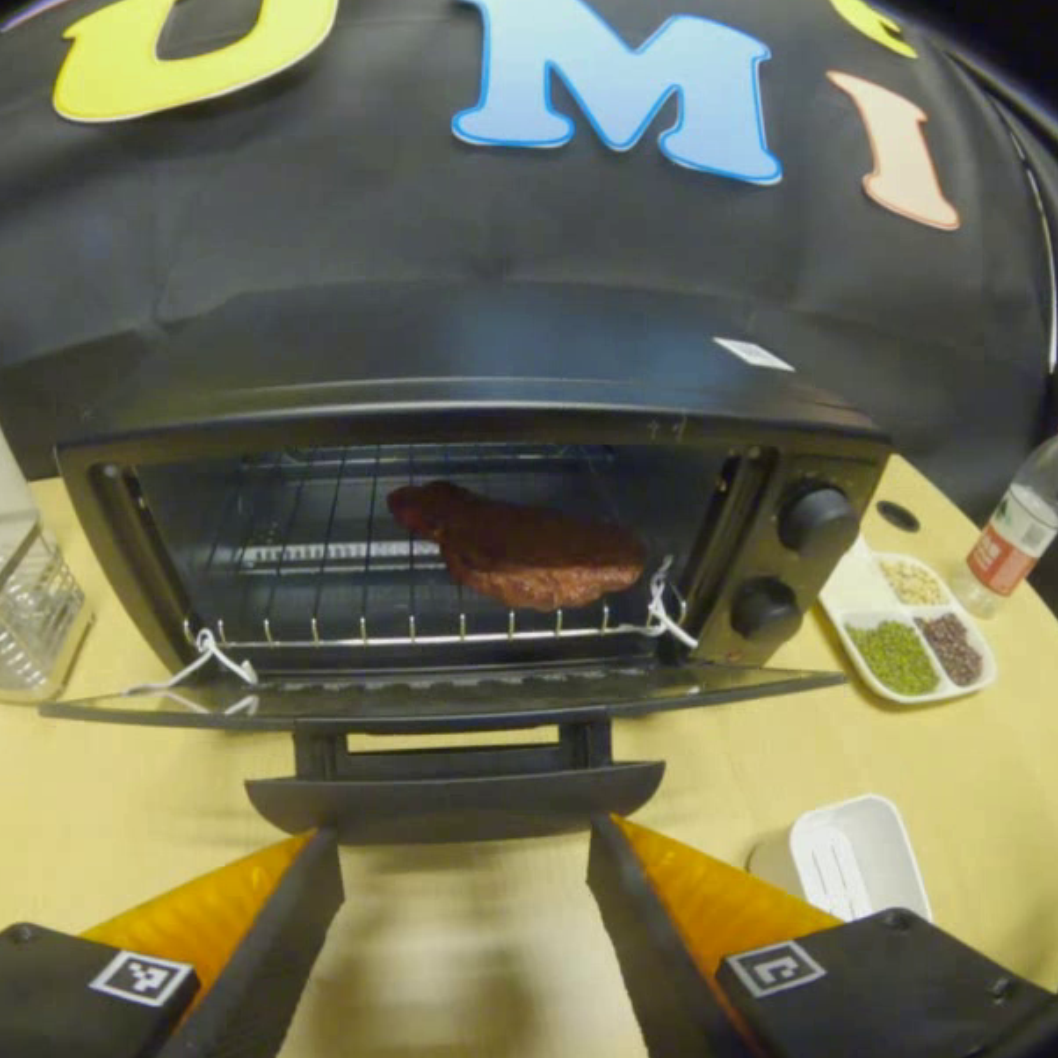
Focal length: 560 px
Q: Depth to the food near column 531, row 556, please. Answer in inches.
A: Close to 9.7 in.
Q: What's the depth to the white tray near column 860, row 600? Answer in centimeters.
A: Roughly 32.0 cm.
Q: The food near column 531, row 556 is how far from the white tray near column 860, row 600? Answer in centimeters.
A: About 26.3 cm, straight-line.
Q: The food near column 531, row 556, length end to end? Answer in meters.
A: 0.113 m, roughly.
